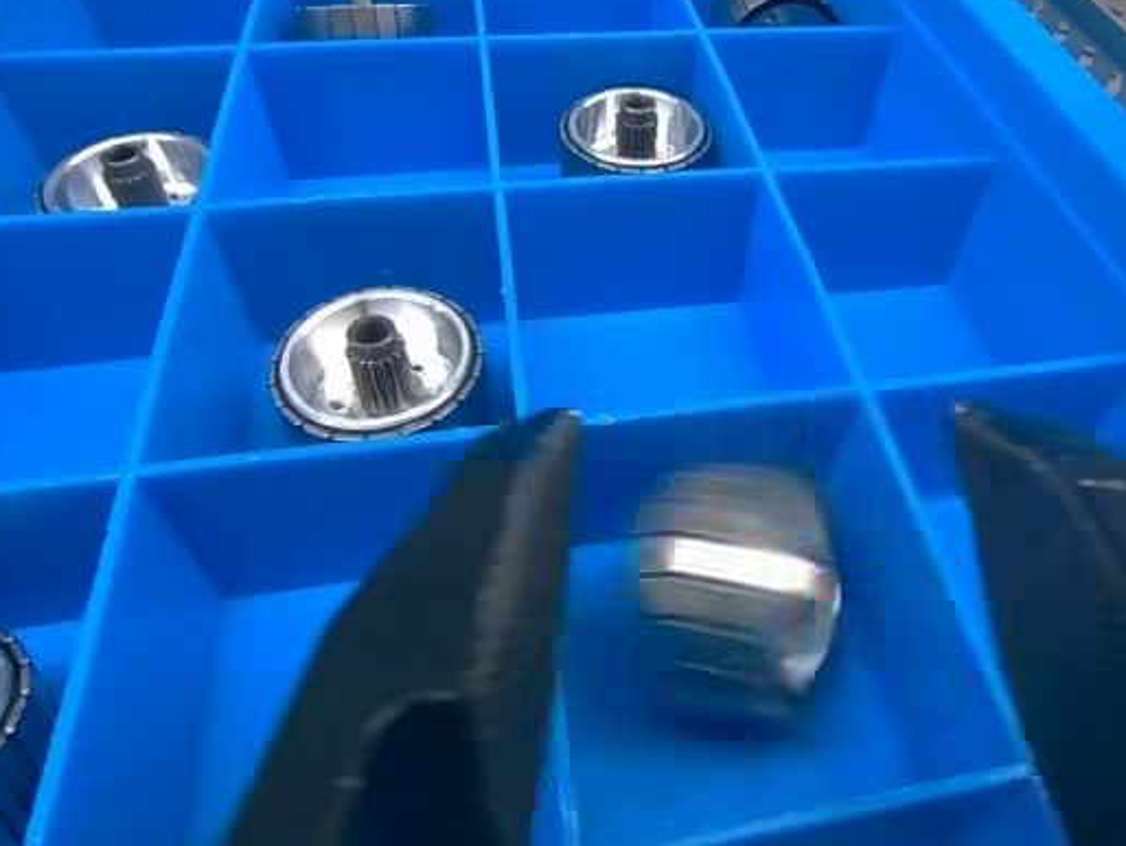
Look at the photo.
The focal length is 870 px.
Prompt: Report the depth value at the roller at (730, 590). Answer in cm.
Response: 11.6 cm

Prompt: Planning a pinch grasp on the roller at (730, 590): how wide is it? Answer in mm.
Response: 28 mm

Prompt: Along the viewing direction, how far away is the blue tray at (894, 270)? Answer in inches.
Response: 7.4 in

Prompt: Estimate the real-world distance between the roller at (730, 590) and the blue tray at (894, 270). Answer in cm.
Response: 9.7 cm

